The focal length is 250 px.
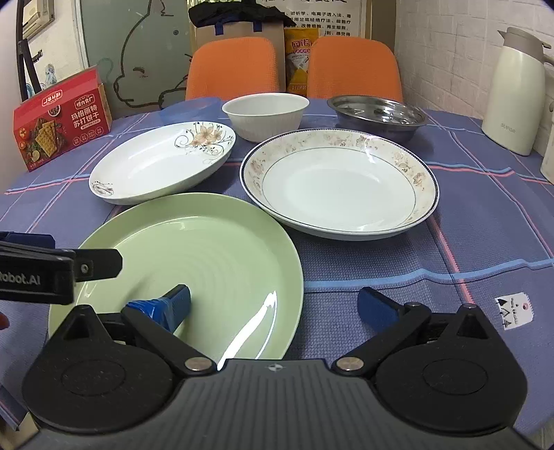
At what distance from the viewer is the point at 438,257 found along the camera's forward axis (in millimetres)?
172

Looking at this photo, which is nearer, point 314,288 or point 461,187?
point 314,288

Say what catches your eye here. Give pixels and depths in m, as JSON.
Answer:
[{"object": "green plate", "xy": [208, 249], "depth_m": 0.189}]

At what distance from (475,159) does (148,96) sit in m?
1.73

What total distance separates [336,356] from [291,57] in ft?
4.29

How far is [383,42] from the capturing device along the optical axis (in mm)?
1059

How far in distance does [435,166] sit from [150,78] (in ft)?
5.43

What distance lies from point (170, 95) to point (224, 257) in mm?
1587

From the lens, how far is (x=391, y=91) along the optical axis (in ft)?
2.71

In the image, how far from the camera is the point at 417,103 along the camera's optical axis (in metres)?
0.94

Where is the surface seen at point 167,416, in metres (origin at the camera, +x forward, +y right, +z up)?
(0.036, -0.021, -0.037)

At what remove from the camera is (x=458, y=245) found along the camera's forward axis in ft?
0.59

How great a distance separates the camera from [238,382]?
0.05m

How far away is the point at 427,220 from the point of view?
205 mm

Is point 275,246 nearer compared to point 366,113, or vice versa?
point 275,246

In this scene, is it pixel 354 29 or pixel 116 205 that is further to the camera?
pixel 354 29

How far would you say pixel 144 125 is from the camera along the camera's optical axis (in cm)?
44.5

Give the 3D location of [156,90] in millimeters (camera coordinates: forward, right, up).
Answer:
(1347, -764, 852)
